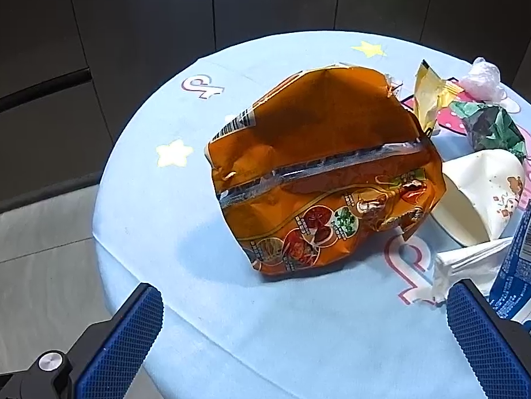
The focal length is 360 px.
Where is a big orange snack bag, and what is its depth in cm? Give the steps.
Position in the image: (323, 171)
Edges: (290, 76), (356, 251)
Size in pixels = √((356 - 290)² + (251 - 76)²) = 187 px
Actual size ≈ 12.8 cm
Depth = focal length × actual size / size in pixels = 360 × 12.8 / 187 = 24.6 cm
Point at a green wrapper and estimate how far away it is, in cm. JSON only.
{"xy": [490, 125], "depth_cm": 30.8}
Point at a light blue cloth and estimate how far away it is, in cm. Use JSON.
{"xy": [293, 356], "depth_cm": 20.7}
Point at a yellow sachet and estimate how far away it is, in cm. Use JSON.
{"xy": [432, 93], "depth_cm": 29.7}
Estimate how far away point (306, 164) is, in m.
0.23
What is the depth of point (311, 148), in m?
0.23
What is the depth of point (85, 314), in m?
0.75
